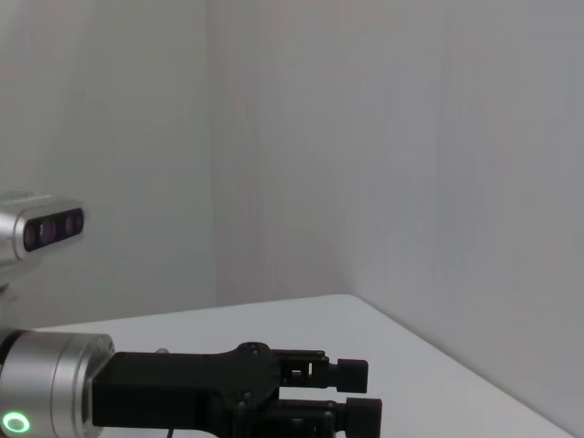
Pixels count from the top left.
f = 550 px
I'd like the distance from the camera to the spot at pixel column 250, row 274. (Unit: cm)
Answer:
~122.0 centimetres
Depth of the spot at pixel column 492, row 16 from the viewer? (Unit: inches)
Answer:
~20.5 inches
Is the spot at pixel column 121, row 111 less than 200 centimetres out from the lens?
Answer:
Yes
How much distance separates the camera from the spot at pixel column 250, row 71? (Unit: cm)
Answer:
~113.7 centimetres
